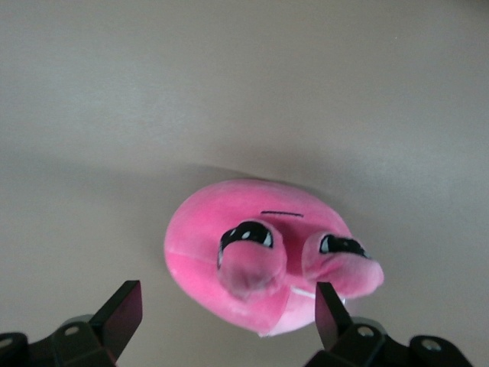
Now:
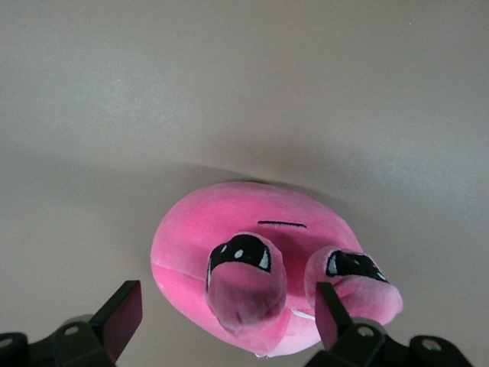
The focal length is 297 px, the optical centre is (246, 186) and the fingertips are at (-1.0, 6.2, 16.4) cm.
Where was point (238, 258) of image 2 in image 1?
[245, 238]
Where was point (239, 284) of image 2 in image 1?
[247, 258]
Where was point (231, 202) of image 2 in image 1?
[238, 195]
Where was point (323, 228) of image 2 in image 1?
[318, 217]
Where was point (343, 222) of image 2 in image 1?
[336, 214]
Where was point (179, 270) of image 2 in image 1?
[191, 255]
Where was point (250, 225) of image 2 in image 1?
[255, 214]
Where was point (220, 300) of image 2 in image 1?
[231, 271]
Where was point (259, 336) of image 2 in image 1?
[262, 314]
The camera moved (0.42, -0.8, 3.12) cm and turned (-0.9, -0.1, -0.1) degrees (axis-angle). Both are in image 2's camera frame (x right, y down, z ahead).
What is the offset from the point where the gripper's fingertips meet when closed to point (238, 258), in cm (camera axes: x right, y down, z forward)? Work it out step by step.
Same point in image 1: (245, 238)
Lens distortion: small
Without the rotation = (245, 238) rotated by (0.9, 0.1, 0.1) degrees = (245, 233)
Parallax in y = 233 − 258 = -25 px
Pixels from centre = 233 − 186 = 47 px
Depth = (focal length × move down − pixels from centre × move ahead) ÷ parallax = (297 × (-0.8) − 47 × 3.12) ÷ (-25) = (-237.6 − 146.64) ÷ (-25) = -384.24 ÷ (-25) = 15.4 cm
Right of the camera = (x − centre x) × depth ÷ focal length = (238 − 246) × 15.4 ÷ 297 = -0.4 cm
Down from the camera = (y − centre y) × depth ÷ focal length = (258 − 186) × 15.4 ÷ 297 = 3.7 cm
Offset = (right, down, depth) − fingertips = (-0.4, 3.7, 15.4) − (-1.0, 6.2, 16.4) = (0.6, -2.5, -1.0) cm
Between the fingers? no
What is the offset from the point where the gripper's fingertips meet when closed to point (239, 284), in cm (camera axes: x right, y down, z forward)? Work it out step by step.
Same point in image 1: (247, 258)
Lens distortion: small
Without the rotation = (247, 258) rotated by (0.9, 0.1, 0.1) degrees = (247, 253)
Parallax in y = 253 − 284 = -31 px
Pixels from centre = 253 − 186 = 67 px
Depth = (focal length × move down − pixels from centre × move ahead) ÷ parallax = (297 × (-0.8) − 67 × 3.12) ÷ (-31) = (-237.6 − 209.04) ÷ (-31) = -446.64 ÷ (-31) = 14.4 cm
Right of the camera = (x − centre x) × depth ÷ focal length = (239 − 246) × 14.4 ÷ 297 = -0.3 cm
Down from the camera = (y − centre y) × depth ÷ focal length = (284 − 186) × 14.4 ÷ 297 = 4.8 cm
Offset = (right, down, depth) − fingertips = (-0.3, 4.8, 14.4) − (-1.0, 6.2, 16.4) = (0.7, -1.4, -2.0) cm
Between the fingers? maybe
